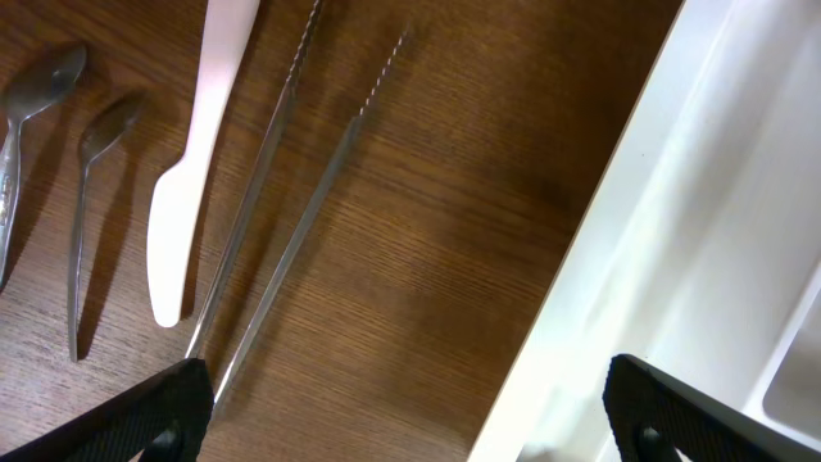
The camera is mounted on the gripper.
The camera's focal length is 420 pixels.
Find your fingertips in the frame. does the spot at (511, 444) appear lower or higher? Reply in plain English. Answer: The spot at (511, 444) is lower in the frame.
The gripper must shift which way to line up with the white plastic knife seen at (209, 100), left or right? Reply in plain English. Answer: The lateral correction needed for the white plastic knife seen at (209, 100) is to the left.
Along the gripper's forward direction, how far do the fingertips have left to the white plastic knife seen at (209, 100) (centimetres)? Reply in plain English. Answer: Ignoring sideways offset, the white plastic knife seen at (209, 100) is ahead of the fingertips along the approach axis by 12.9 centimetres.
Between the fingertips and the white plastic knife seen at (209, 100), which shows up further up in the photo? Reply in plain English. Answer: In the photo, the white plastic knife seen at (209, 100) appears further up.
